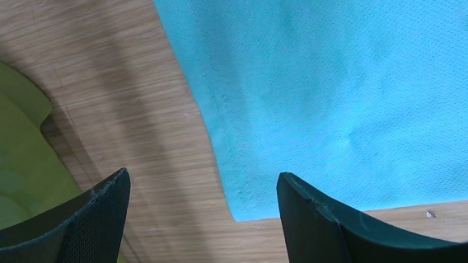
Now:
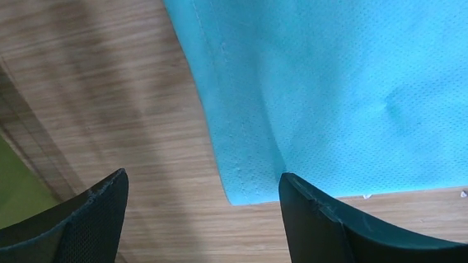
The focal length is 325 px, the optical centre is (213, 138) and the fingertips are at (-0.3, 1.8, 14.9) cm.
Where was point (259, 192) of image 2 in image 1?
[256, 209]
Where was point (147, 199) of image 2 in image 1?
[169, 218]
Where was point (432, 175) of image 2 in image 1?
[393, 195]
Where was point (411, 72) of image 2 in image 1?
[364, 116]
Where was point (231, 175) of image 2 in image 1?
[233, 196]
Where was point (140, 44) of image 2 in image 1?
[165, 97]
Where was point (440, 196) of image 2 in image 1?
[408, 216]
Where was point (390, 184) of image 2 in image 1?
[361, 203]
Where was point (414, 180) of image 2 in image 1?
[379, 200]
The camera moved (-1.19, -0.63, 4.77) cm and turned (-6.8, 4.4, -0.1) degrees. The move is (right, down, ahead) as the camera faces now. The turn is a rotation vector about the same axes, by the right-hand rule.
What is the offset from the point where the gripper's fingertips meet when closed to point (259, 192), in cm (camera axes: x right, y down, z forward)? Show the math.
Same point in image 1: (256, 209)
Lens distortion: small
Without the rotation = (256, 209) rotated by (6.8, -4.4, 0.1) degrees = (230, 169)
Parallax in x = 230 - 259 = -29 px
Pixels from centre = 230 - 213 = 17 px
Depth = (focal length * move right - pixels from centre * move ahead) / parallax = (325 * (-1.19) - 17 * 4.77) / (-29) = (-386.75 - 81.09) / (-29) = -467.84 / (-29) = 16.1 cm
Right of the camera = (x - centre x) * depth / focal length = (259 - 213) * 16.1 / 325 = 2.3 cm
Down from the camera = (y - centre y) * depth / focal length = (192 - 138) * 16.1 / 325 = 2.7 cm
Offset = (right, down, depth) - fingertips = (2.3, 2.7, 16.1) - (-0.3, 1.8, 14.9) = (2.6, 0.9, 1.2) cm
Between the fingers? maybe
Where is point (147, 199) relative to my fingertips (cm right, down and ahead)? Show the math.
Same point in image 1: (169, 218)
Lens distortion: small
Without the rotation = (169, 218) rotated by (6.8, -4.4, 0.1) degrees = (144, 179)
Parallax in y = 179 - 199 = -20 px
Pixels from centre = 179 - 138 = 41 px
Depth = (focal length * move down - pixels from centre * move ahead) / parallax = (325 * (-0.63) - 41 * 4.77) / (-20) = (-204.75 - 195.57) / (-20) = -400.32 / (-20) = 20.0 cm
Right of the camera = (x - centre x) * depth / focal length = (147 - 213) * 20.0 / 325 = -4.1 cm
Down from the camera = (y - centre y) * depth / focal length = (199 - 138) * 20.0 / 325 = 3.8 cm
Offset = (right, down, depth) - fingertips = (-4.1, 3.8, 20.0) - (-0.3, 1.8, 14.9) = (-3.8, 2.0, 5.1) cm
Between the fingers? no
